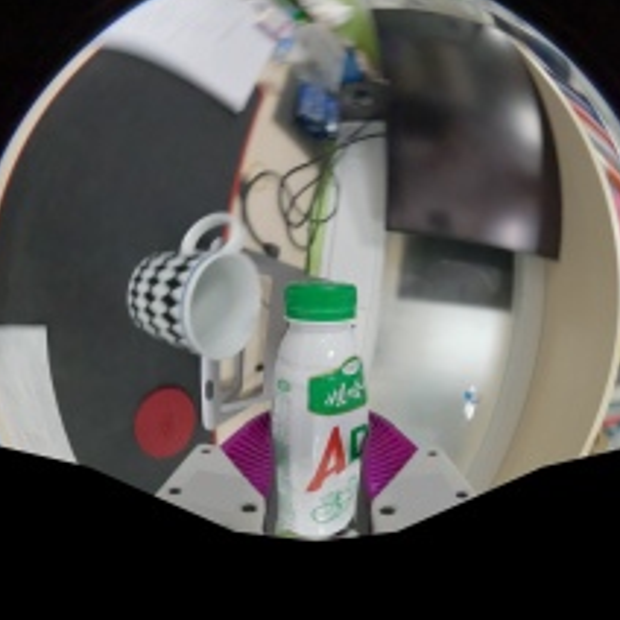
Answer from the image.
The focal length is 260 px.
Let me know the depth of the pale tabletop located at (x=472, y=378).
393 millimeters.
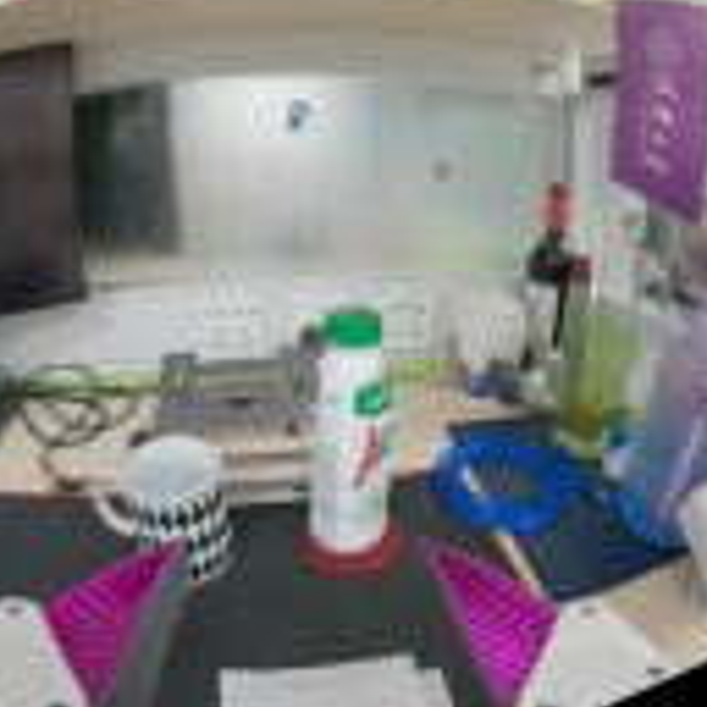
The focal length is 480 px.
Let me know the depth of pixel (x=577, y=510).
432 millimeters.
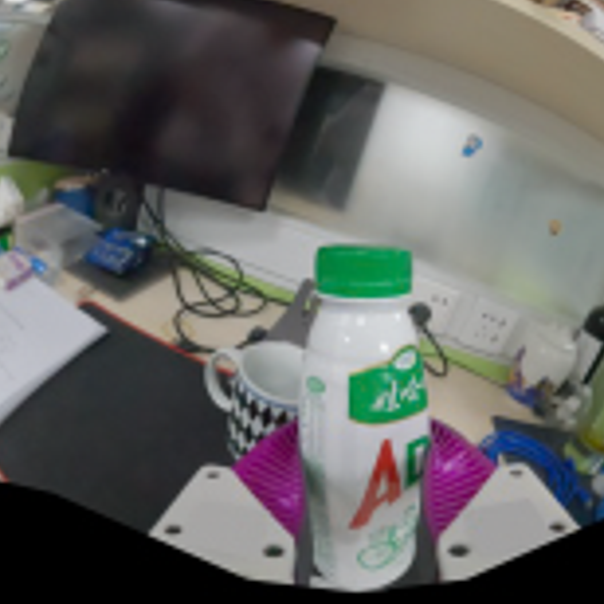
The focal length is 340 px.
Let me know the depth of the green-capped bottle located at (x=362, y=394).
98 millimeters.
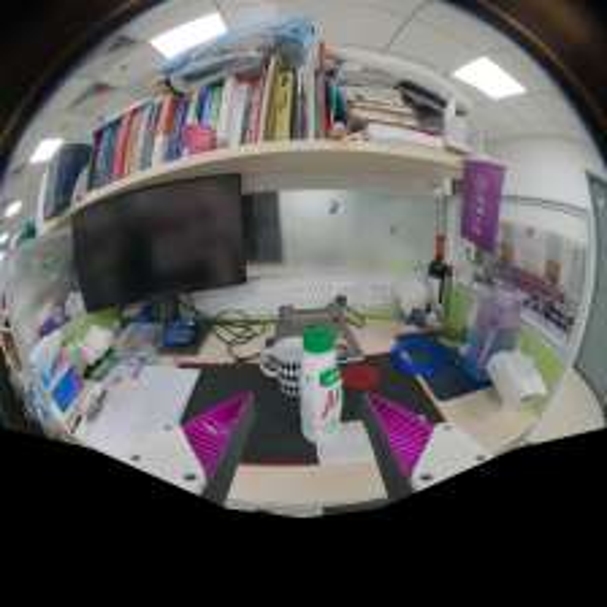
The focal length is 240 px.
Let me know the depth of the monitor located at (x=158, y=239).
543 millimeters.
